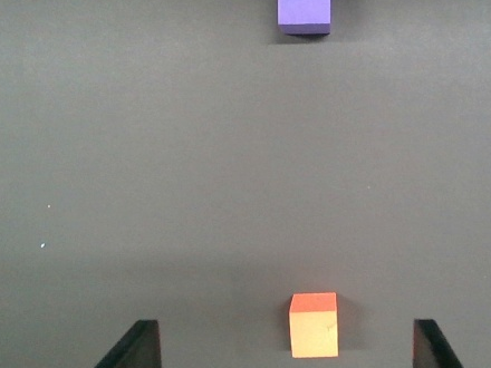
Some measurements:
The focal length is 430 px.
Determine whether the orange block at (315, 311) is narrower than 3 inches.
yes
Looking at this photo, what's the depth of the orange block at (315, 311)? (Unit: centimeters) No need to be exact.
56 centimeters
